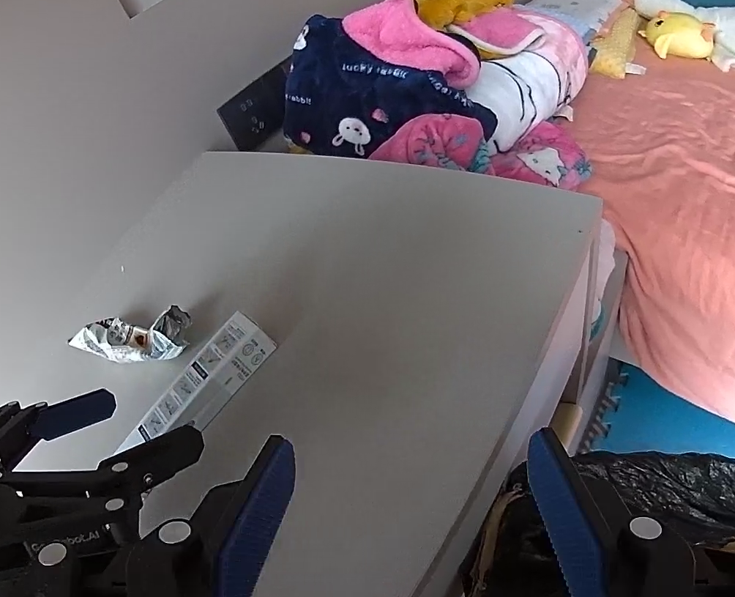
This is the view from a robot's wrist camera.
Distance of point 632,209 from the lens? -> 615 mm
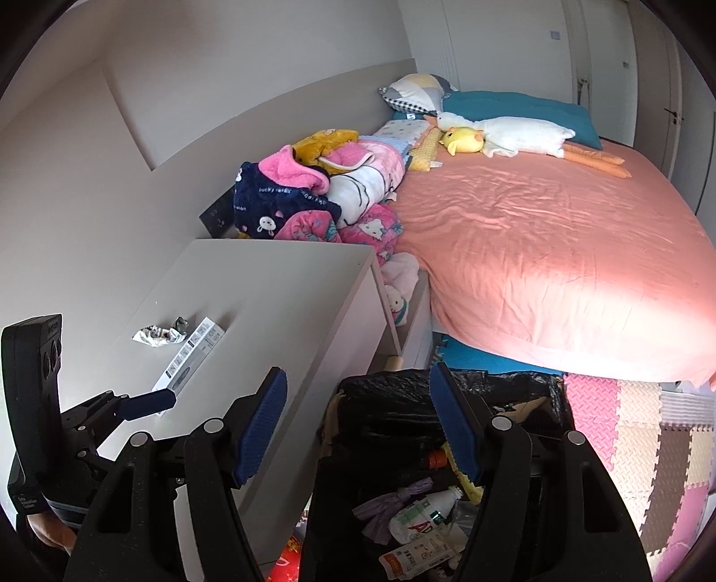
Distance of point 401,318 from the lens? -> 601 mm
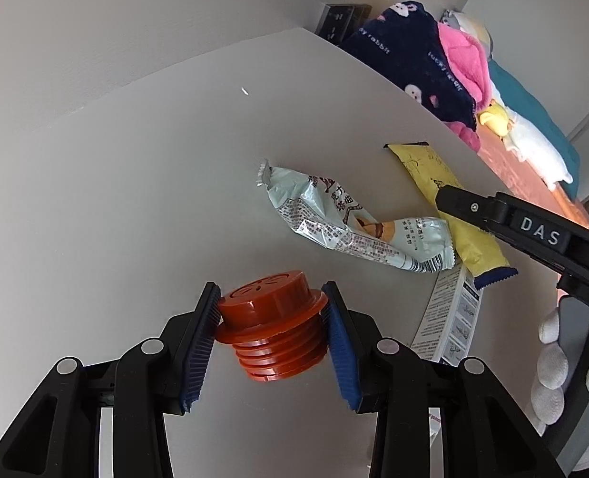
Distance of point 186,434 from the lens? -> 109 mm
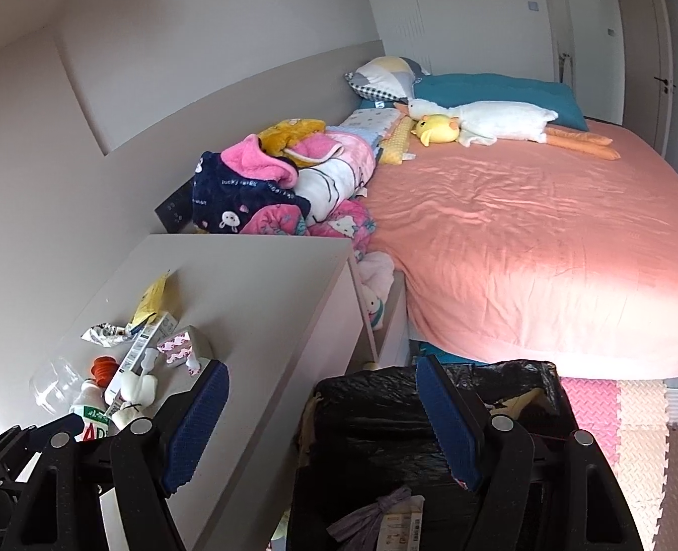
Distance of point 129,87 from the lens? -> 479 mm
